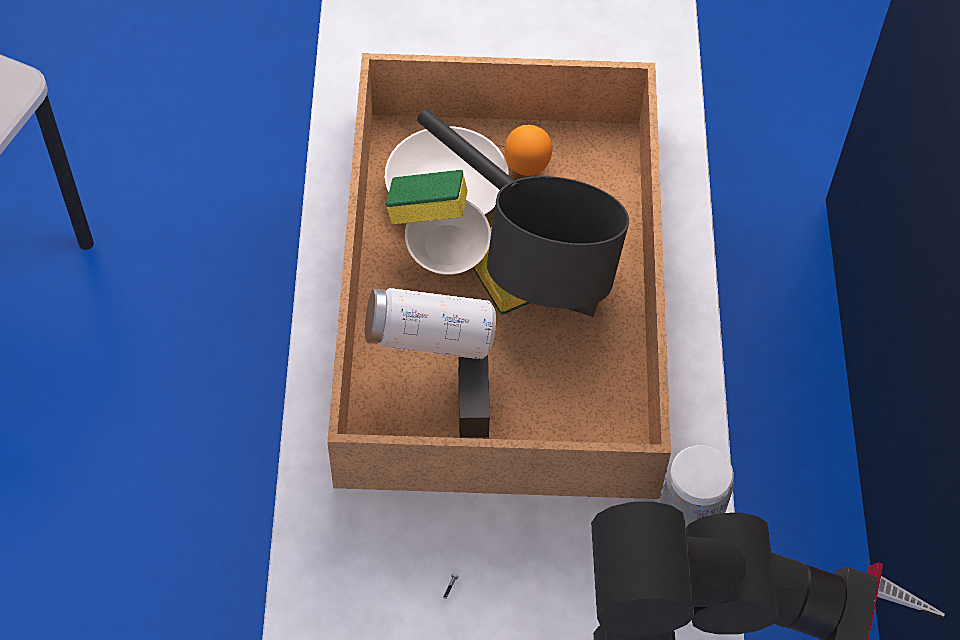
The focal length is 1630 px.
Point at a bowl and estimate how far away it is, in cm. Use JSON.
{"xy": [450, 241], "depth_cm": 214.8}
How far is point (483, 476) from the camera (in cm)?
195.3
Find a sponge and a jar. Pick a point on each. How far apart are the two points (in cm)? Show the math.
Sponge: at (427, 197), depth ≈ 207.6 cm
Jar: at (430, 323), depth ≈ 196.3 cm
Gap across the image ≈ 16.1 cm
Depth gap = 207.6 − 196.3 = 11.3 cm
Total distance = √(gap across the image² + depth gap²) = √(16.1² + 11.3²) = 19.7 cm
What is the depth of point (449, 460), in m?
1.92
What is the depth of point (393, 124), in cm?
229.7
